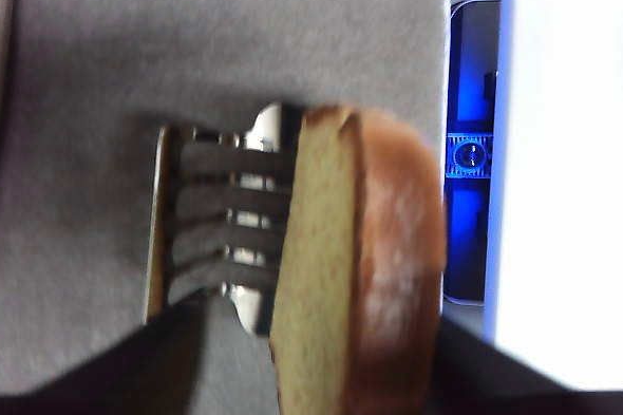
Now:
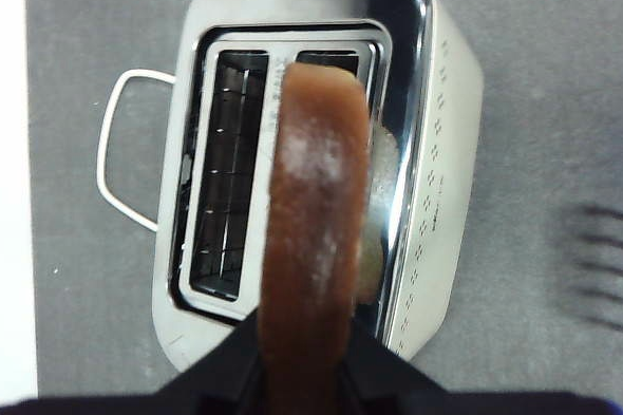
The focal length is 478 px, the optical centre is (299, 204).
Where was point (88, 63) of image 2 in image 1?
out of view
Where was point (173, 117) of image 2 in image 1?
out of view
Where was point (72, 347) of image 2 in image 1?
out of view
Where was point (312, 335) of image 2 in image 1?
moved
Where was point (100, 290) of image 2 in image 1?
out of view
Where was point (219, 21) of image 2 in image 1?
out of view
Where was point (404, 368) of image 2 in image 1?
on the gripper
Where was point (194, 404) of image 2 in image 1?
on the gripper
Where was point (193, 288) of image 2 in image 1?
out of view
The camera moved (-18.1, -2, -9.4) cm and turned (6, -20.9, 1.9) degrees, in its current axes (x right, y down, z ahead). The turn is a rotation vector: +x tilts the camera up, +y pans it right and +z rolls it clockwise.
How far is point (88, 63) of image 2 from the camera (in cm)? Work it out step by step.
Same point in image 1: out of view, so can't triangulate
Depth by eye ≈ 59.3 cm
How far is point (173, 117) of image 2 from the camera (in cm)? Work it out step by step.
Same point in image 1: out of view, so can't triangulate
Depth by eye ≈ 29.7 cm
